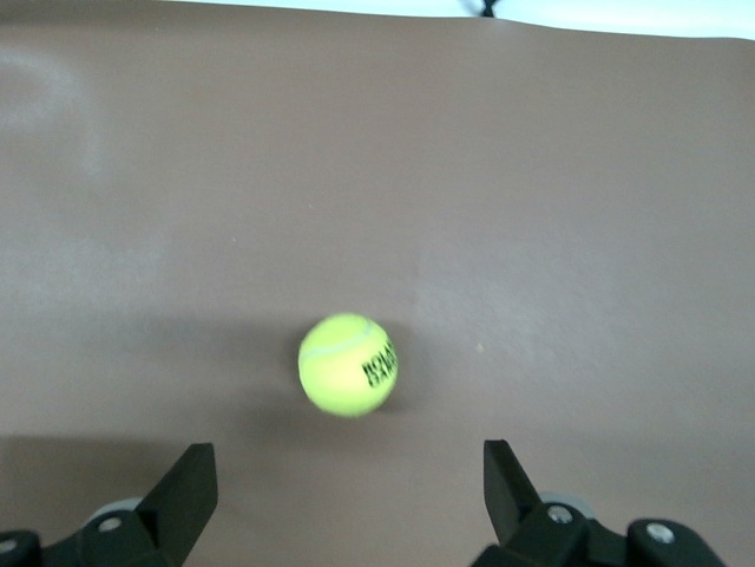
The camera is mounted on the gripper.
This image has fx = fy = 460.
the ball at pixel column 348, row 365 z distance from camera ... 28.8 centimeters
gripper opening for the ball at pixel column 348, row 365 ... 6.5 centimeters
